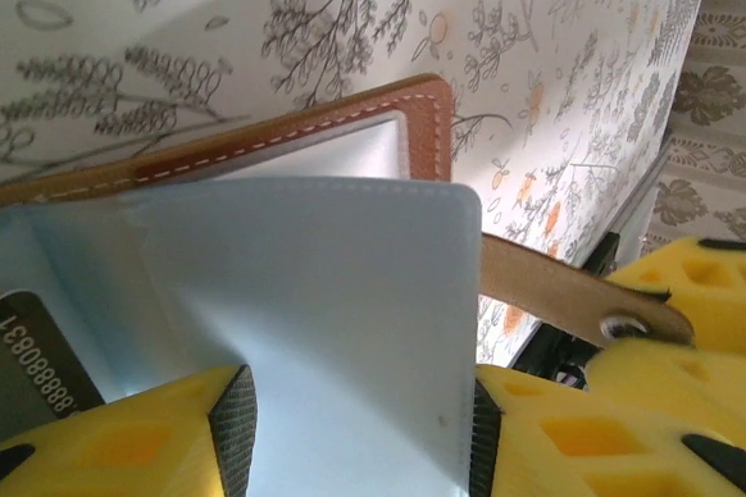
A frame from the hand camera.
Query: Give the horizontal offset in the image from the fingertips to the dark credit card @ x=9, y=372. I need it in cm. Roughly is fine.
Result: 5 cm left
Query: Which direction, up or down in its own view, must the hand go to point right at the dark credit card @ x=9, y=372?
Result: up
